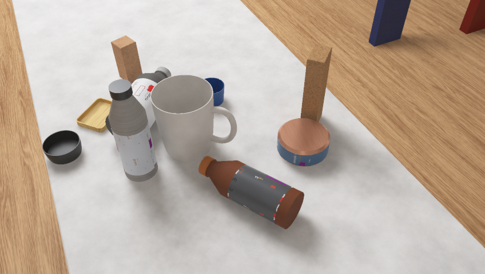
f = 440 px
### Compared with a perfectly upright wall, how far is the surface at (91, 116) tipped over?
90 deg.

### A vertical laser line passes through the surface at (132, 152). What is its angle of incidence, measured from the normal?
90 deg.

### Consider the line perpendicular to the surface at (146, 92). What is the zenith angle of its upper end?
24 deg.

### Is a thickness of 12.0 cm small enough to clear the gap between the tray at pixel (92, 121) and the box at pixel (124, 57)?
No.

